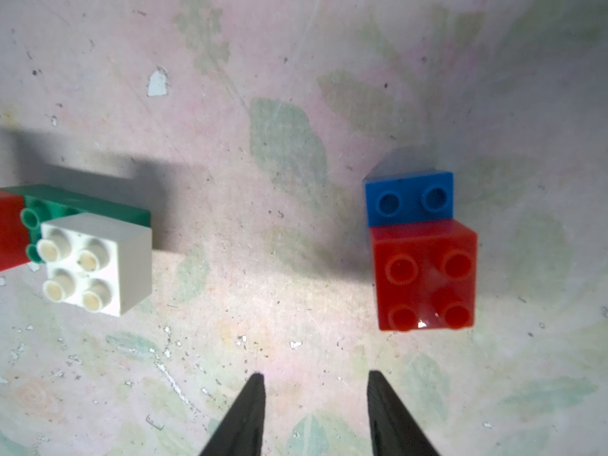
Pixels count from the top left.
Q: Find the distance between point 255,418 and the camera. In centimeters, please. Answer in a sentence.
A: From the lens, point 255,418 is about 7.8 centimeters away.
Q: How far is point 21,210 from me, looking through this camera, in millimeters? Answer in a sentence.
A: The distance between the lens and point 21,210 is 119 millimeters.
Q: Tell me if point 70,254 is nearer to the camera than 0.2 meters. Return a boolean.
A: true
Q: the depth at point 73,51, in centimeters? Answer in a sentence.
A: Point 73,51 is at a depth of 12.3 centimeters.
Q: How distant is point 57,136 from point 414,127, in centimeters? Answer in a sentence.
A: In the real scene, point 414,127 and point 57,136 are separated by 17.6 centimeters, point to point.
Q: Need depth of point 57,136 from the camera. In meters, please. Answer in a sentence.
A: Point 57,136 is at a depth of 0.135 meters.
